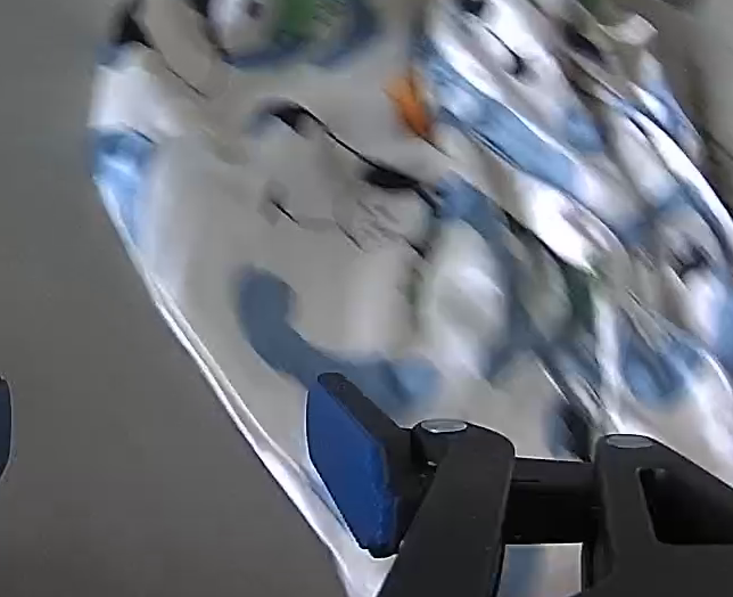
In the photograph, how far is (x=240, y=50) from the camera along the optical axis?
322 millimetres

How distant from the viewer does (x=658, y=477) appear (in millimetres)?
97

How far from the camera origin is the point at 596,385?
1.081 ft

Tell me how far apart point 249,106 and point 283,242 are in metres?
0.07

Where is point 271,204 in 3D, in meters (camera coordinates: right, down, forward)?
(-0.034, -0.033, 0.295)

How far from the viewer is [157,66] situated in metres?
0.28

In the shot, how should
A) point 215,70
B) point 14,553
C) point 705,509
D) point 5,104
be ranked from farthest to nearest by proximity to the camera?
point 215,70, point 5,104, point 14,553, point 705,509

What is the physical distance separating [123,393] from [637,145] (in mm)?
316

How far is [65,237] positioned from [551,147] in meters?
0.22

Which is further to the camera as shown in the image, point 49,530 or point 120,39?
point 120,39

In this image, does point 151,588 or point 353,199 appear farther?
point 353,199

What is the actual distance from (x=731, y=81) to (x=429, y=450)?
0.57 meters

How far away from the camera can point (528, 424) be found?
295 mm

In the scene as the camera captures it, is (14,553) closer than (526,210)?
Yes

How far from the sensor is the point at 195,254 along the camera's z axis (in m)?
0.26

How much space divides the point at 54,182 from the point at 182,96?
6.0 centimetres

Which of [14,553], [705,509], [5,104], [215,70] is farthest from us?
[215,70]

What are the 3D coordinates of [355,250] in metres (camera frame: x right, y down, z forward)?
(-0.004, -0.017, 0.304)

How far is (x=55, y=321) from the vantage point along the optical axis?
22.7 centimetres

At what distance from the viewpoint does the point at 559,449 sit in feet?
0.97

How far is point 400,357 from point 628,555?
0.21m

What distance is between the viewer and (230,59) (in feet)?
1.05

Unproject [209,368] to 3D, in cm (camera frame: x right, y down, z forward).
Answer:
(-4.6, 2.1, 24.7)
